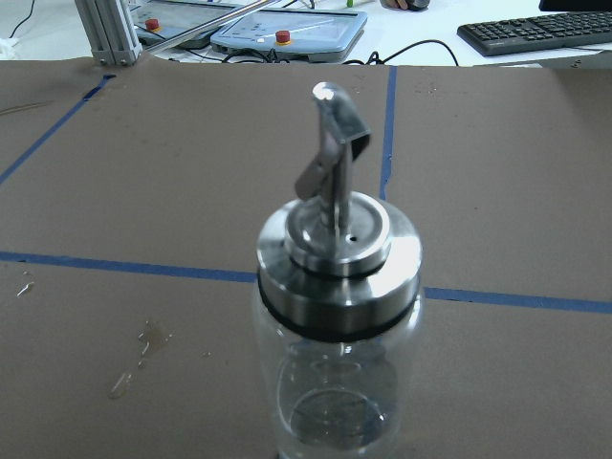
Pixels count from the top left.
camera range to the point at (62,266) (meters): 0.37
the point at (572,218) z-depth (meters): 0.38
3D distance between the point at (572,218) and the point at (78,281) (meters): 0.41
